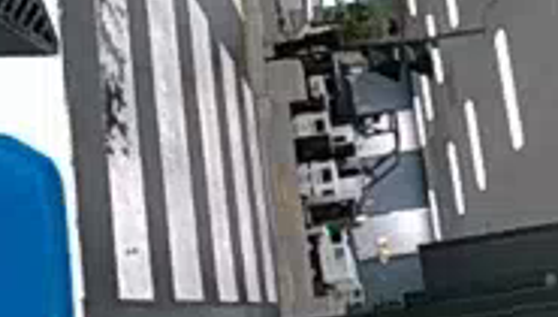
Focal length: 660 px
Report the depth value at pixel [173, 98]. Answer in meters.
The depth is 3.939 meters.
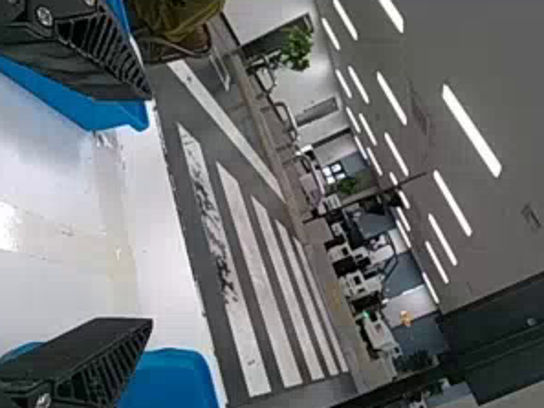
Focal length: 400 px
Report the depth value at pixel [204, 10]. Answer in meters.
The depth is 1.734 meters.
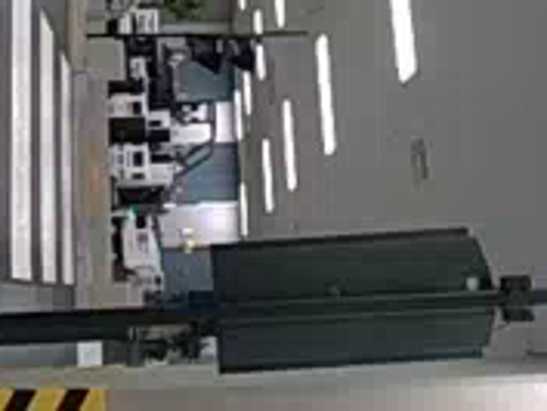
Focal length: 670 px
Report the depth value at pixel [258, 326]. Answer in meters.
The depth is 1.732 meters.
